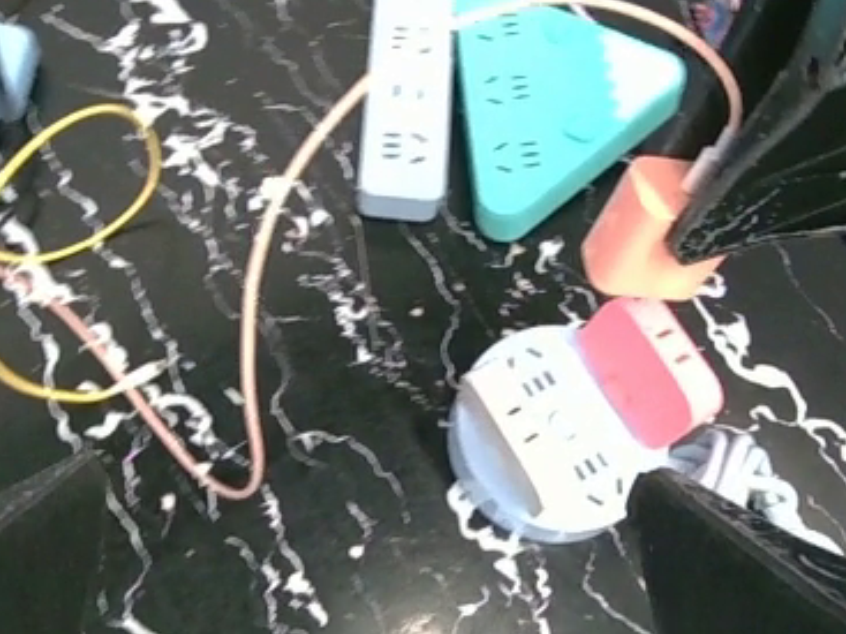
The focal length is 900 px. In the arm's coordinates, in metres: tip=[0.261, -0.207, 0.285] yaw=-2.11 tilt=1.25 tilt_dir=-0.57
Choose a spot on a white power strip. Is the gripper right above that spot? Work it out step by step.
White power strip: pixel (411, 51)
Spot straight below the gripper: (316, 630)
Offset right in the image: about 0.038 m
Offset up in the image: about 0.301 m
Image right, in the arm's axes = (cos(yaw), sin(yaw)) = (cos(-2.11), sin(-2.11)) = (-0.513, -0.858)
Image up, in the arm's axes = (-sin(yaw), cos(yaw)) = (0.858, -0.513)
Move = offset right * image right + offset up * image up = 0.038 * (-0.513, -0.858) + 0.301 * (0.858, -0.513) = (0.239, -0.187) m
New position = tip + move = (0.261, -0.207) + (0.239, -0.187) = (0.500, -0.394) m
Distance to move = sqrt(0.239^2 + (-0.187)^2) = 0.303 m
Lined up (within 0.02 m)? 0.303 >= 0.02, so no
